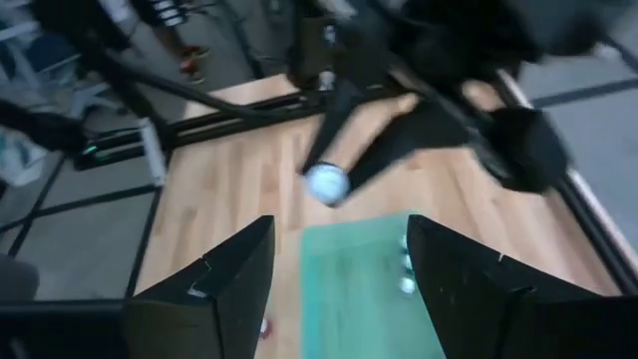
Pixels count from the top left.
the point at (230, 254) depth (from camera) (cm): 7
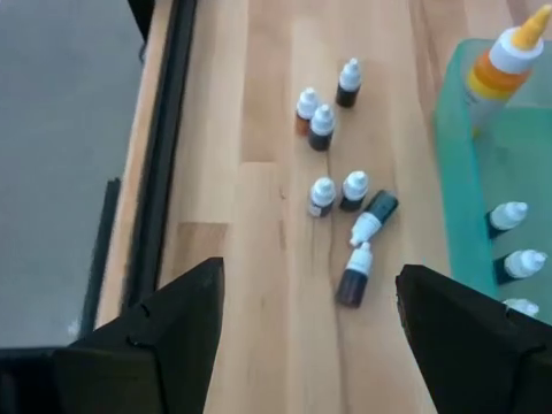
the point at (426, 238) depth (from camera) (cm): 29
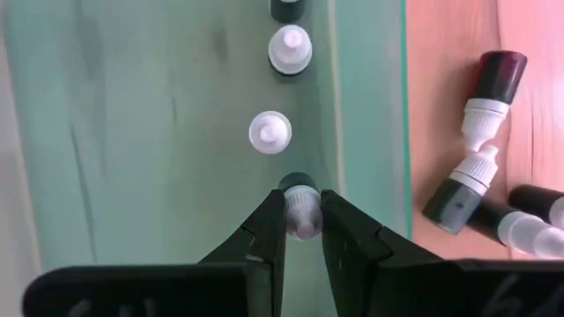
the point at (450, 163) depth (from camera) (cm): 15
